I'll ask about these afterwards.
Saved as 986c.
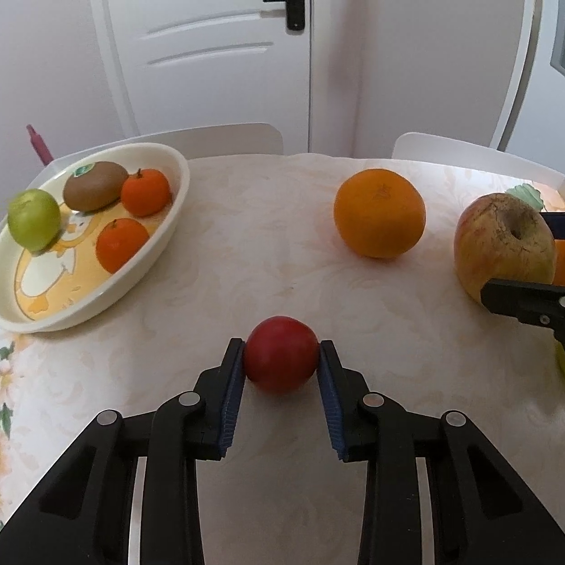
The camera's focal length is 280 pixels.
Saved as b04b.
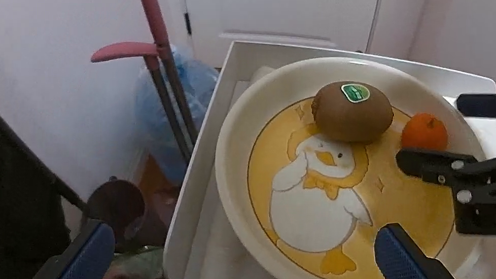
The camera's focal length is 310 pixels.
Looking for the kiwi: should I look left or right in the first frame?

left

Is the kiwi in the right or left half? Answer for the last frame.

right

